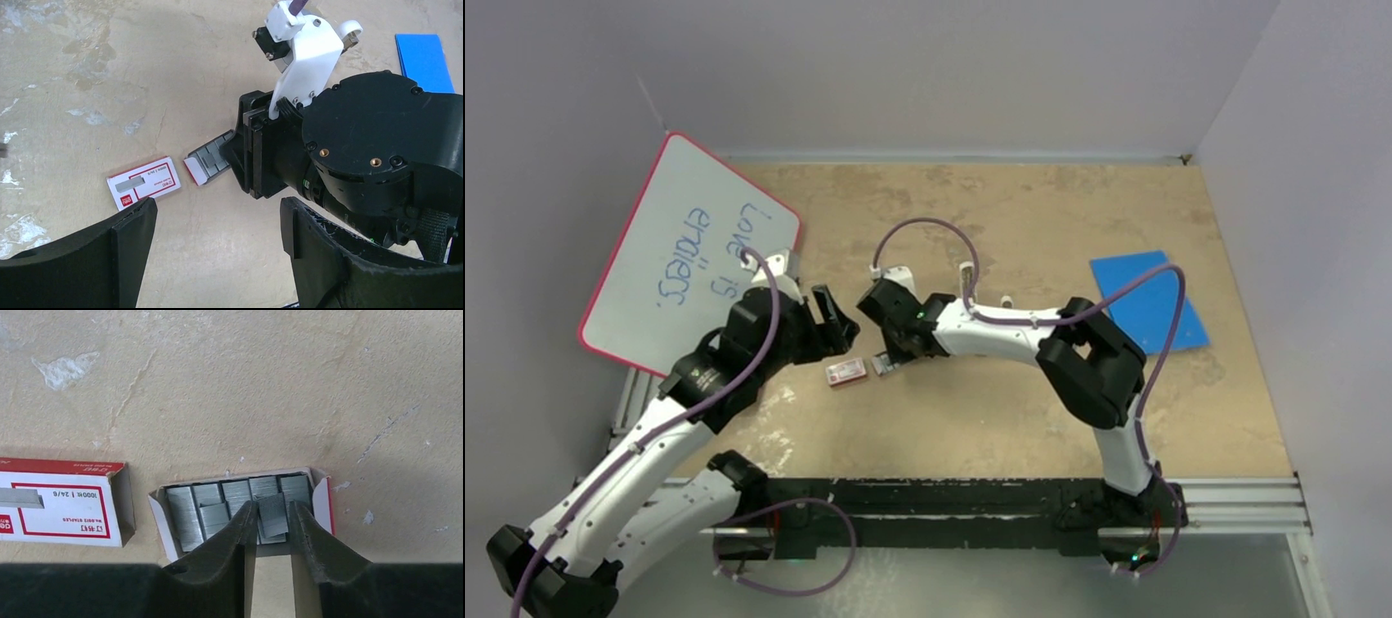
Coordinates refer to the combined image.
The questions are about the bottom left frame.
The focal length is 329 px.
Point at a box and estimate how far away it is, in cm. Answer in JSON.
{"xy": [49, 502], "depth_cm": 15.0}
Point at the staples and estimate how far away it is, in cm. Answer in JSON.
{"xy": [234, 495], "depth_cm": 15.3}
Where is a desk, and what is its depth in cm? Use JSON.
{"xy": [403, 401], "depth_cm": 14.1}
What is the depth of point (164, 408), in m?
0.15
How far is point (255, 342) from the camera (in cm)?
13.7
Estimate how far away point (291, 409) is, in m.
0.14
